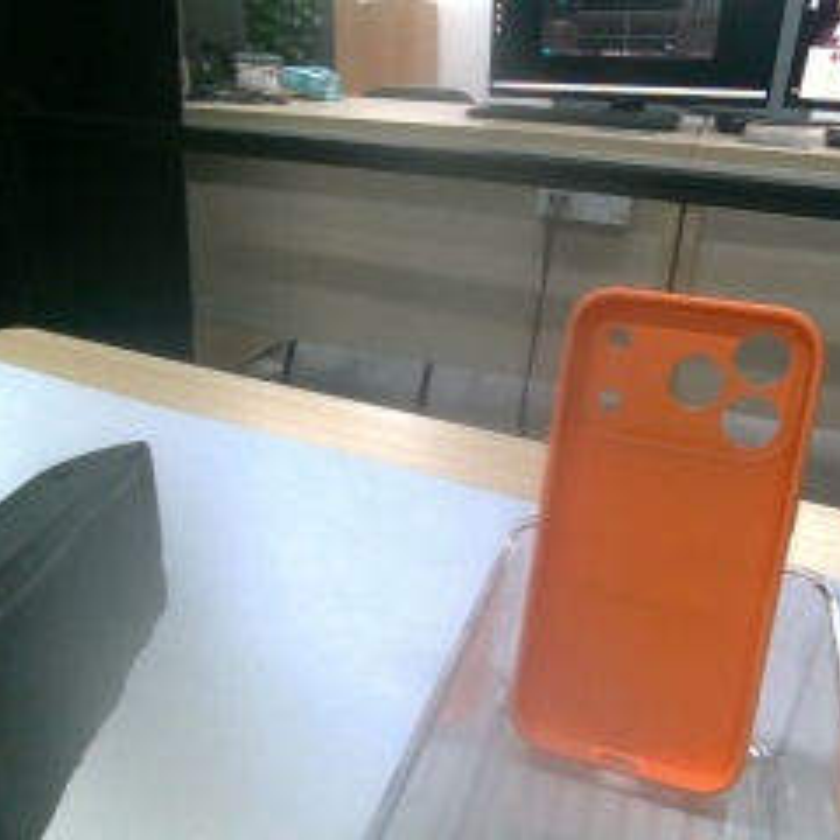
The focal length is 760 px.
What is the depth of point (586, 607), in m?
0.248
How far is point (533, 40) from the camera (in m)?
1.625
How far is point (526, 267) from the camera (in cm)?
144.9
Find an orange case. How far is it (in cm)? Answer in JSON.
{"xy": [670, 481], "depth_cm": 23.8}
